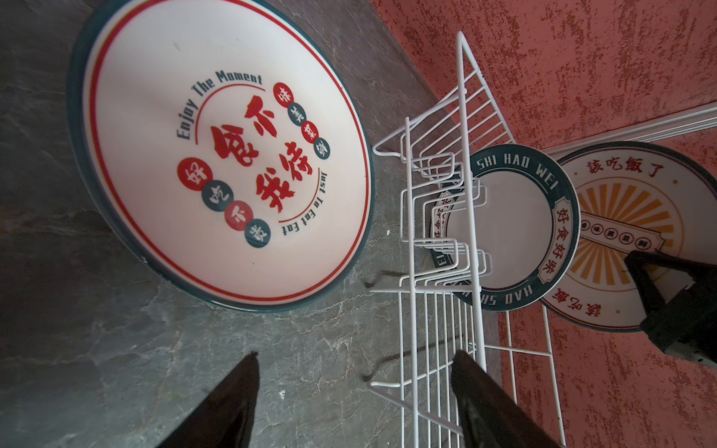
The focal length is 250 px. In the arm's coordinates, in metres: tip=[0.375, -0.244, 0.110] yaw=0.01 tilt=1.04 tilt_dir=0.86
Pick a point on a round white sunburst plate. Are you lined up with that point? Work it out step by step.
Round white sunburst plate: pixel (646, 192)
Spot straight below the gripper: (234, 336)
Gap right in the picture ~ 0.313 m
Gap up in the picture ~ 0.118 m
Picture right, in the arm's axes = (cos(yaw), sin(yaw)) = (cos(0.01), sin(0.01)) = (1.000, 0.010)
Picture up, in the arm's axes = (-sin(yaw), cos(yaw)) = (-0.010, 1.000)
Move = gap right * picture right + gap up * picture up = 0.313 * (1.000, 0.010) + 0.118 * (-0.010, 1.000) = (0.312, 0.121) m
Goal = tip + move = (0.375, -0.244) + (0.312, 0.121) = (0.687, -0.123) m
Length of the move = sqrt(0.312**2 + 0.121**2) = 0.335 m
Lined up (within 0.02 m)? 0.335 >= 0.02, so no
